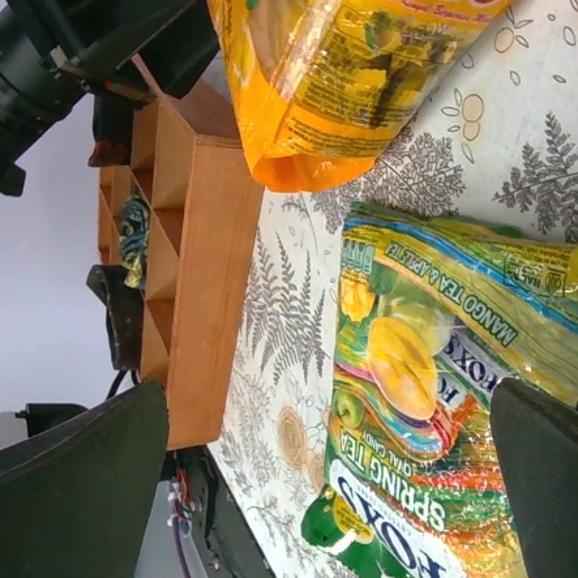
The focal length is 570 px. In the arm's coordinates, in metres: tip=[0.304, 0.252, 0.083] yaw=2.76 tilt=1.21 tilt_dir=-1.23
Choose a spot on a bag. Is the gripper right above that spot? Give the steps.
Bag: pixel (462, 296)
Where the gripper would land: (474, 369)
Error right in the picture ≈ -0.007 m
Error up in the picture ≈ 0.023 m
Picture right, in the arm's axes = (cos(yaw), sin(yaw)) = (cos(2.76), sin(2.76)) = (-0.928, 0.372)
Picture up, in the arm's axes = (-sin(yaw), cos(yaw)) = (-0.372, -0.928)
Move = error right × picture right + error up × picture up = -0.007 × (-0.928, 0.372) + 0.023 × (-0.372, -0.928) = (-0.002, -0.024) m
Goal = tip + move = (0.304, 0.252) + (-0.002, -0.024) = (0.302, 0.228) m
Distance to move = √((-0.002)² + (-0.024)²) = 0.024 m
Lined up (within 0.02 m)? 0.024 ≥ 0.02, so no
